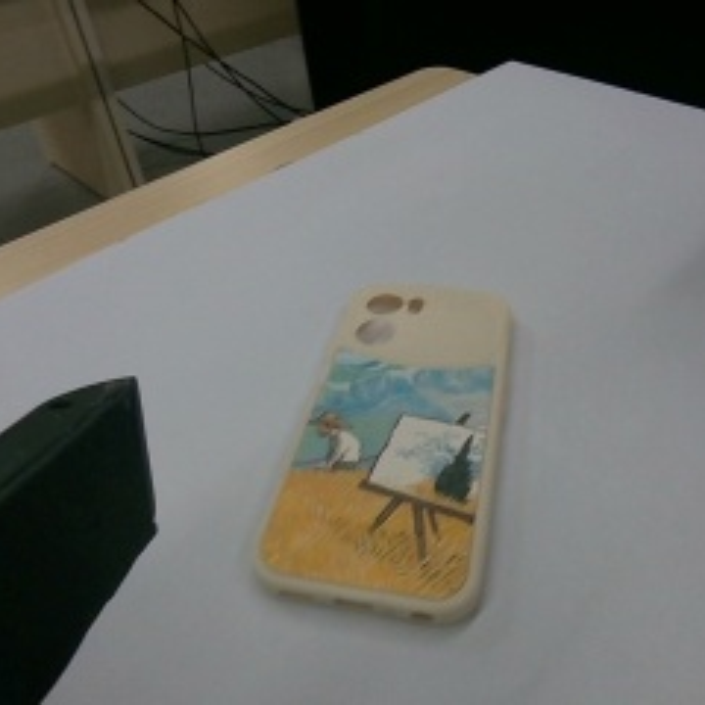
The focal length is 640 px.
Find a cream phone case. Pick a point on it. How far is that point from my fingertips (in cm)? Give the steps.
Where the fingertips would meet: pixel (461, 395), depth ≈ 11.4 cm
Cream phone case: pixel (374, 530), depth ≈ 23.0 cm
Ahead = object depth − fingertip depth = 23.0 − 11.4 = 11.6 cm
Right of the fingertips ≈ -2.2 cm
Down from the fingertips ≈ 5.6 cm
Total distance = √(ahead² + right² + down²) = √(11.6² + (-2.2)² + 5.6²) = 13.1 cm
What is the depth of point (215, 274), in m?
0.379
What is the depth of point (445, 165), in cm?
46.8
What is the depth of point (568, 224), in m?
0.407
